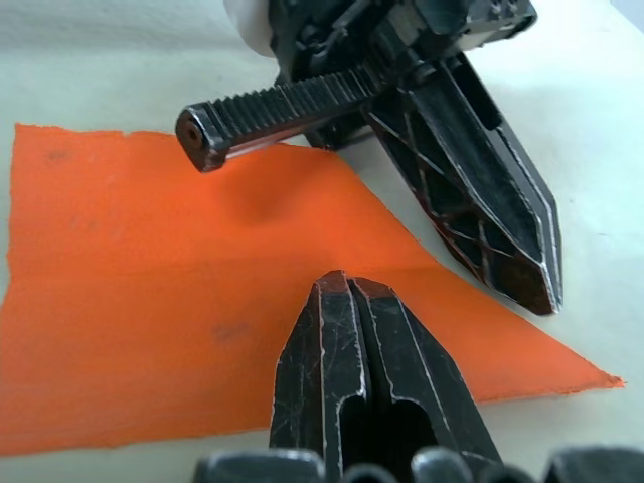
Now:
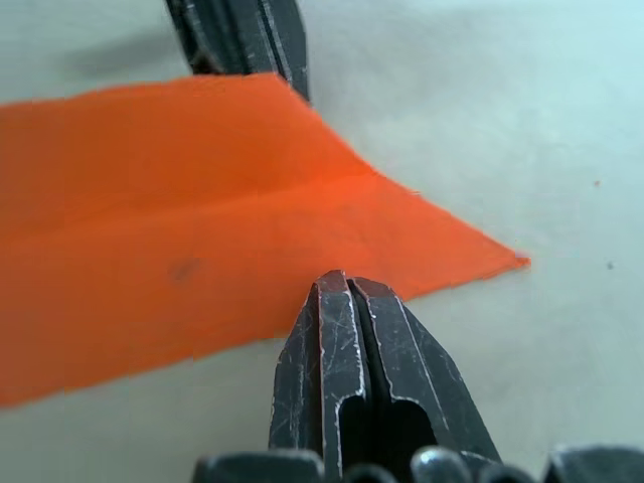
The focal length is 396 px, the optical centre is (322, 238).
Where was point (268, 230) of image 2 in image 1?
hidden
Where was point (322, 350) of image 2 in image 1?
on the gripper
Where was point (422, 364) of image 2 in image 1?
on the gripper
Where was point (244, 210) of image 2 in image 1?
hidden
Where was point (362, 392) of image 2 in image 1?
on the gripper
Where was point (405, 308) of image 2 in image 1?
on the gripper
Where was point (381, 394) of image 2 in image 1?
on the gripper
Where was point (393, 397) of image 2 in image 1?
on the gripper
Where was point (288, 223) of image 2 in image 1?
hidden
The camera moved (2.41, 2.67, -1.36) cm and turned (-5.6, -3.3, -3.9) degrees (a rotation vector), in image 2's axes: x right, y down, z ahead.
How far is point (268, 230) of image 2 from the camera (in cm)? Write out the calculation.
Same point in image 1: hidden, so can't triangulate
Depth ≈ 10.8 cm
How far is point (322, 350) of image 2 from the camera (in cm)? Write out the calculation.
Same point in image 1: it moves with the camera, so can't triangulate
Depth ≈ 6.4 cm
